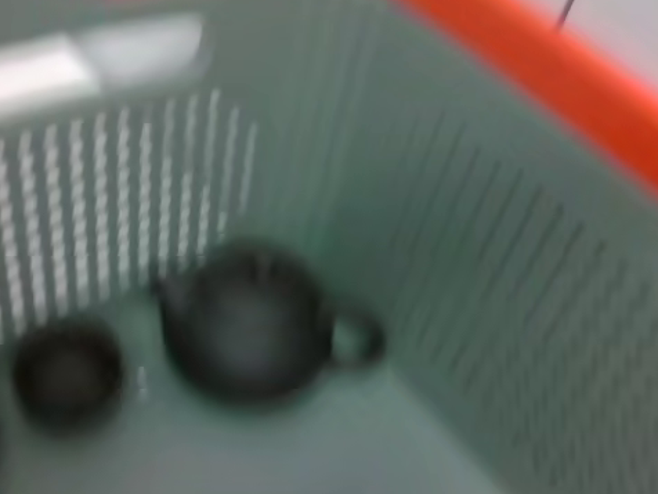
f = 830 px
Would you say the spot at pixel column 62, row 432 lies more than 20 centimetres from where the camera is? Write 1 for yes and 0 for no.
1
Determine the additional camera distance of the spot at pixel column 75, row 72 over the spot at pixel column 10, row 338. Report lengths in cm. A rough figure will do. Say it as you would aloud.
Eleven centimetres.
depth of the spot at pixel column 7, row 372
Report lengths in cm. A rough figure will do. Say it as you would aloud.
Thirty-nine centimetres.
So how far away from us is the spot at pixel column 274, row 392 in this picture (cm)? A rough figure will do. Say it as you would aloud.
Forty-one centimetres.
